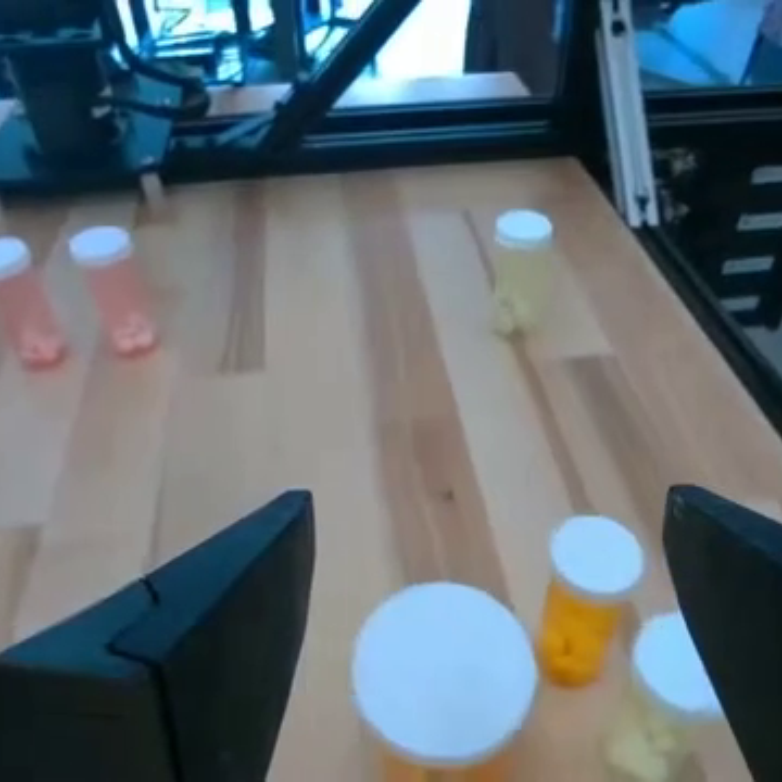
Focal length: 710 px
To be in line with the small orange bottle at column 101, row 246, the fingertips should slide 16.1cm left.
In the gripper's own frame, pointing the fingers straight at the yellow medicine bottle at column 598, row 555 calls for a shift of 3.9cm right and 5.4cm down.
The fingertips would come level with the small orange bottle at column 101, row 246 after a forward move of 23.2cm.
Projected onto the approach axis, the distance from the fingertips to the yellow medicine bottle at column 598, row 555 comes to 7.5cm.
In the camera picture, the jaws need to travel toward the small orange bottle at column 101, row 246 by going up.
